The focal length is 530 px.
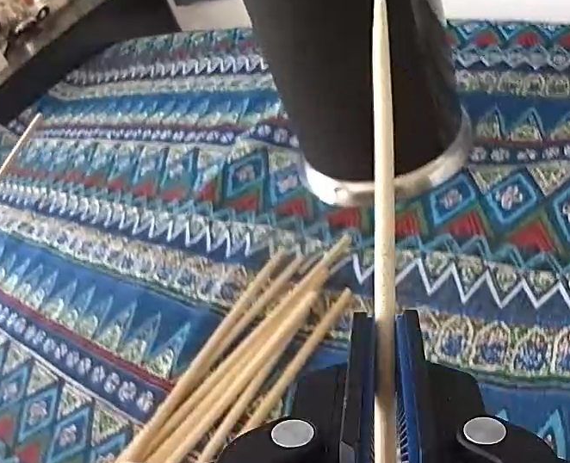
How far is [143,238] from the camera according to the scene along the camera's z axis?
1.199 feet

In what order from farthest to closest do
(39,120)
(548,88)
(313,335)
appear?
(39,120) → (548,88) → (313,335)

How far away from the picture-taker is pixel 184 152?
431 millimetres

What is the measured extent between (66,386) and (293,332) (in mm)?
148

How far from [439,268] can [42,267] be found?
30.4 cm

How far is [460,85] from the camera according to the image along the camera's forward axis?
363 mm

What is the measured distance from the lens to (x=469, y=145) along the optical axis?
0.31m

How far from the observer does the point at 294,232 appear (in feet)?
1.03

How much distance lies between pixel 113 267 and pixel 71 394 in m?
0.10

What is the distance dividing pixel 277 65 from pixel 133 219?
176 millimetres

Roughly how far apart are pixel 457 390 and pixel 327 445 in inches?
1.08

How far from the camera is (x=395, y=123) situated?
278 mm

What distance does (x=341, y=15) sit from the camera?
23.5 cm

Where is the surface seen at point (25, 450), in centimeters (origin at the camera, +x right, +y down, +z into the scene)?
(-15.9, 13.0, 27.1)

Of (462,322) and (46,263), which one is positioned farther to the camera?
(46,263)

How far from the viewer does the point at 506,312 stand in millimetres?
227

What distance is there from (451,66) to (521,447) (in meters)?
0.26

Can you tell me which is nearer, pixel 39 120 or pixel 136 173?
pixel 136 173

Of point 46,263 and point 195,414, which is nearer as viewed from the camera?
point 195,414

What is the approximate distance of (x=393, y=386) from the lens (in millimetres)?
107

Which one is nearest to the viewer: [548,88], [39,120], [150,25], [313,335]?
[313,335]

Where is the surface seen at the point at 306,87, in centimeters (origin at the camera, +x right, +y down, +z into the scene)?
(1.0, -7.7, 27.7)

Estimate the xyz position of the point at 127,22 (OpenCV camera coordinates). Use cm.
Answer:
(-25.3, -31.3, 74.7)
